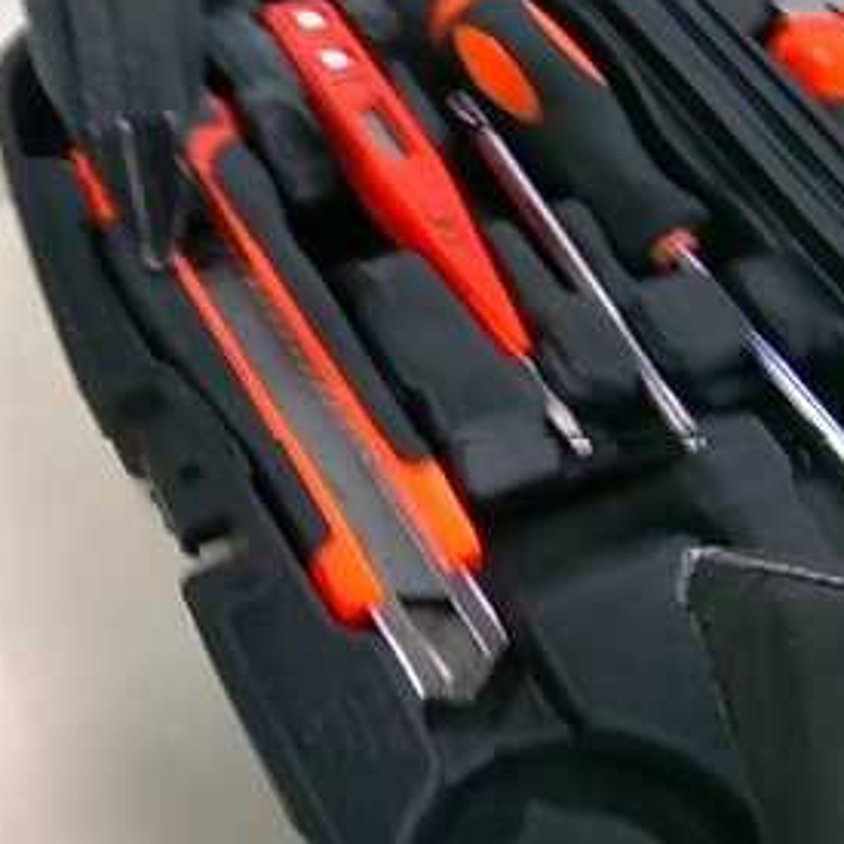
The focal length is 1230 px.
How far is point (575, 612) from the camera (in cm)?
20.4
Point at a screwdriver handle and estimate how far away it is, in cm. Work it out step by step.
Position in the image: (538, 84)
Edges: (517, 152), (605, 85)
Span in the image = sqrt((605 - 517)^2 + (152 - 85)^2) = 111 px
Real span: about 2.2 cm
Distance = focal length * real span / span in the image = 1230 * 2.2 / 111 = 24.4 cm
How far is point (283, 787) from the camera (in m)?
0.185
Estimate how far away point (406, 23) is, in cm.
26.7
